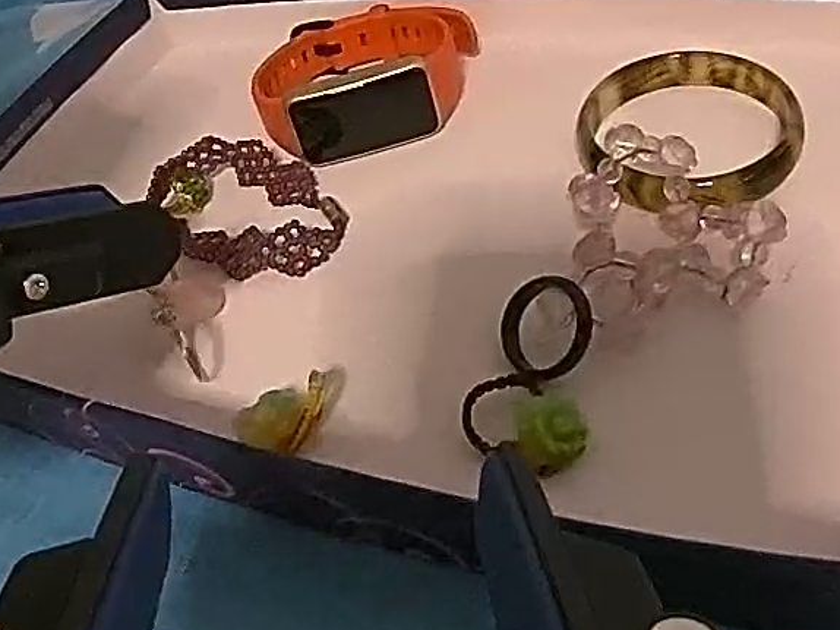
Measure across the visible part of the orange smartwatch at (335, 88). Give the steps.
Physical size ≈ 6.7 cm
Opposite edges: (257, 108), (471, 56)
Size in the image = √((471 − 257)² + (108 − 56)²) = 220 px
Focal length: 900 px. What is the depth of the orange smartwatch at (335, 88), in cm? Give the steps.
Distance = focal length × physical size ÷ size in the image = 900 × 6.7 ÷ 220 = 27.4 cm
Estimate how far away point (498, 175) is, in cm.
23.9
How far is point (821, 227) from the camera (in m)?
0.189
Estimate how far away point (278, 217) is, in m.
0.256
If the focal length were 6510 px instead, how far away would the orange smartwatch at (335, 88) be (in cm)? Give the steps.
Distance = focal length × physical size ÷ size in the image = 6510 × 6.7 ÷ 220 = 198.3 cm
